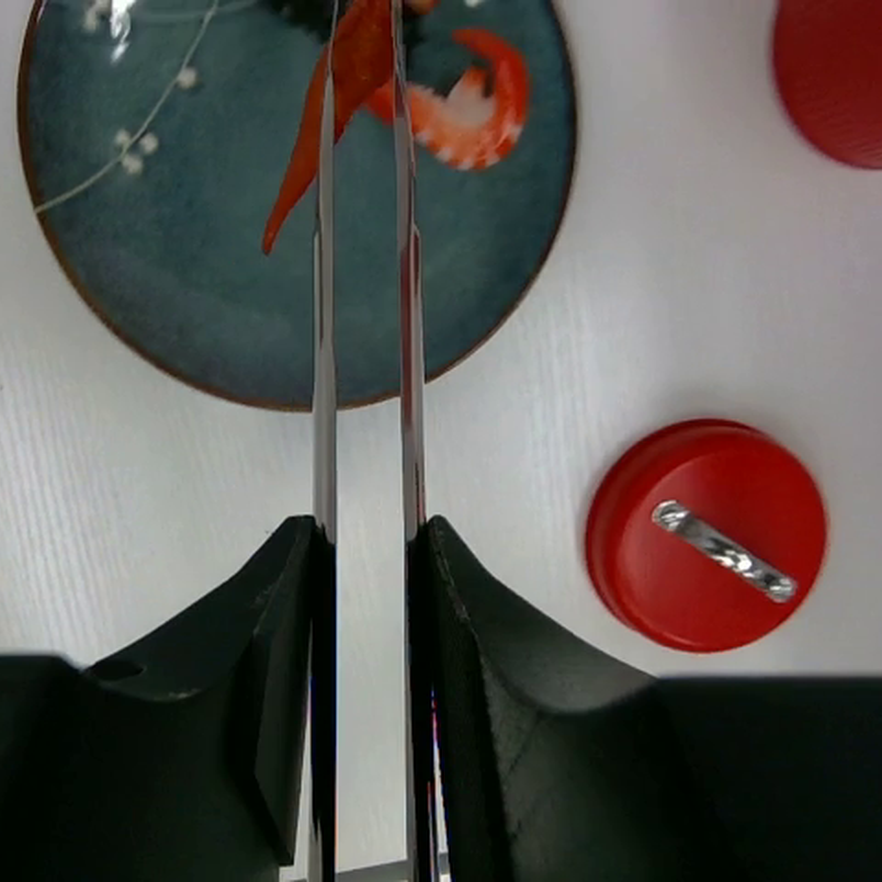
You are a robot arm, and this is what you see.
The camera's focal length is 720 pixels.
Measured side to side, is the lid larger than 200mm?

no

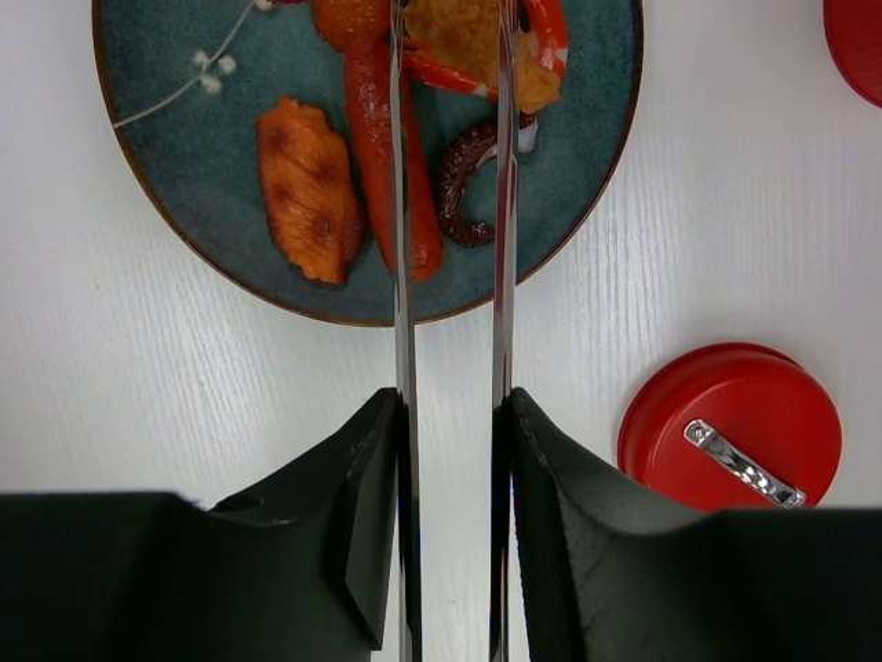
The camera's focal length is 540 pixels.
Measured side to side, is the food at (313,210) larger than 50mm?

no

